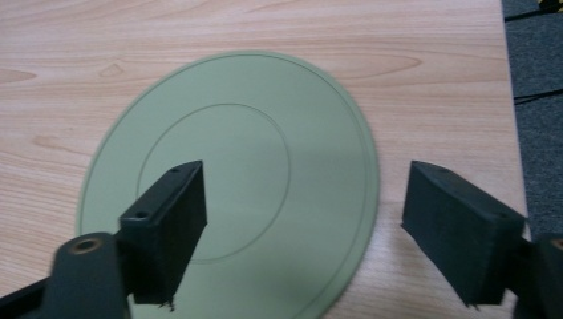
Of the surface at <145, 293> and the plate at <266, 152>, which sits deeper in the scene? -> The farther one is the plate at <266, 152>.
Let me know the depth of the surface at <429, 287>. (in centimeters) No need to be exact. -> 11 cm from the camera.
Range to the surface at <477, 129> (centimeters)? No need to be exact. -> Close to 13 cm.
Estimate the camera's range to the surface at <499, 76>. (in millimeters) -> The surface at <499, 76> sits about 136 mm away.
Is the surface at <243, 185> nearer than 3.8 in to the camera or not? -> no
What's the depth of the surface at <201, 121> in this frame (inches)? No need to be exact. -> The depth is 6 in.
